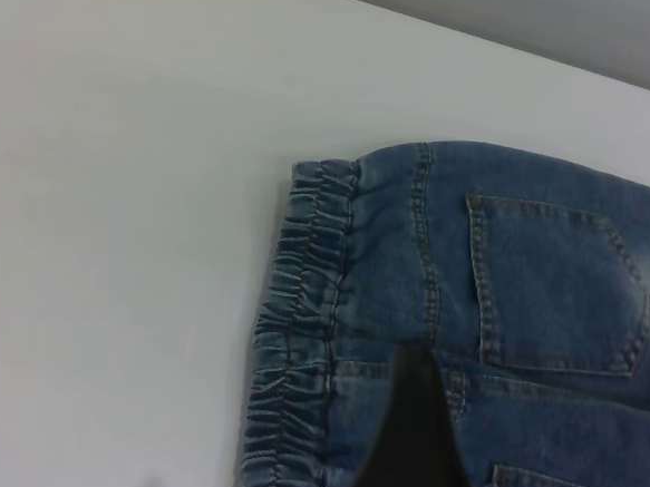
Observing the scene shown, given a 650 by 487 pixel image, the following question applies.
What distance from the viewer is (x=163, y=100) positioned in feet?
1.443

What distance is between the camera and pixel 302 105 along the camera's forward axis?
473 mm

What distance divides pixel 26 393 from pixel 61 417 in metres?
0.021

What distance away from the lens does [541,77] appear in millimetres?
554

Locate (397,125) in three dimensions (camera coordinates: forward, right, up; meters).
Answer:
(0.491, 0.052, 0.085)

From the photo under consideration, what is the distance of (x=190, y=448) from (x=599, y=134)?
1.298 ft

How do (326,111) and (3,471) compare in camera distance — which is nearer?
(3,471)

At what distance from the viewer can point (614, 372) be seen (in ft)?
1.430

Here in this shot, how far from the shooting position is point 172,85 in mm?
447

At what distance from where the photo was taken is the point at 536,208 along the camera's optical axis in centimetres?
47.3

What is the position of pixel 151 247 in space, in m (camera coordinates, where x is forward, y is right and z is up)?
(0.394, -0.100, -0.003)

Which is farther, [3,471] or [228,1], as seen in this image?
[228,1]

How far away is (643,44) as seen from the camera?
60.0 cm

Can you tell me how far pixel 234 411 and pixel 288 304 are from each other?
6.4 cm

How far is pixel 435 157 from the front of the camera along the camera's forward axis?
45.3 centimetres

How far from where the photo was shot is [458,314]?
0.415m

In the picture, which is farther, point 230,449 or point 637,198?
point 637,198

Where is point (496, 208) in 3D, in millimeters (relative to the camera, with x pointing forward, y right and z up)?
(462, 116, 23)

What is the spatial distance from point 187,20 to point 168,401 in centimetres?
26.3

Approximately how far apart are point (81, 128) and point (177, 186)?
6.6 centimetres

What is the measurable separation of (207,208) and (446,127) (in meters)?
0.194
